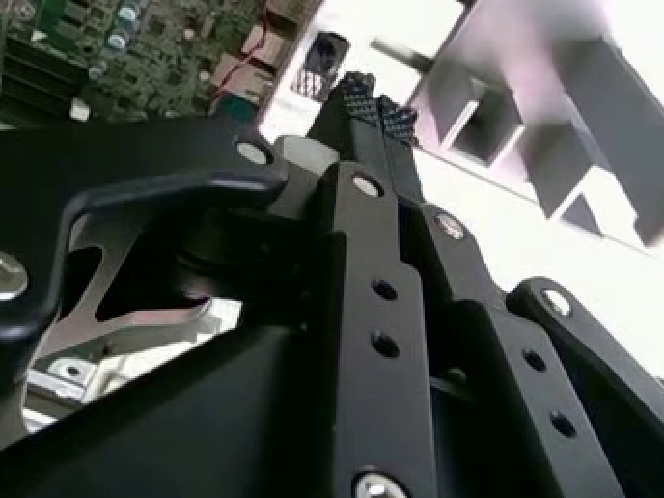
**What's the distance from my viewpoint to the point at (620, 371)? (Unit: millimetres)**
About 107 millimetres from the camera.

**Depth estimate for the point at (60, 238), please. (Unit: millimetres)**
Somewhere near 80 millimetres.

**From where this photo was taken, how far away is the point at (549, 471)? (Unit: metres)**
The camera is 0.078 metres from the point at (549, 471).

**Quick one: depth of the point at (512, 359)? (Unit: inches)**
I'd say 3.7 inches.

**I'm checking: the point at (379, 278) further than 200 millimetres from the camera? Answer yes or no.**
No.

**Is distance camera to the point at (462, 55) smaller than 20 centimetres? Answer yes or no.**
No.

